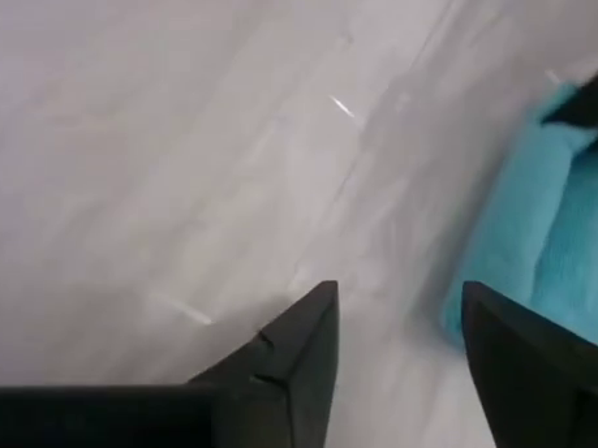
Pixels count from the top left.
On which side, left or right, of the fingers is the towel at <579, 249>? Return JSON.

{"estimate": "right"}

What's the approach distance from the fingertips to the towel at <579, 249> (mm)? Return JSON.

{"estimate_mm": 95}

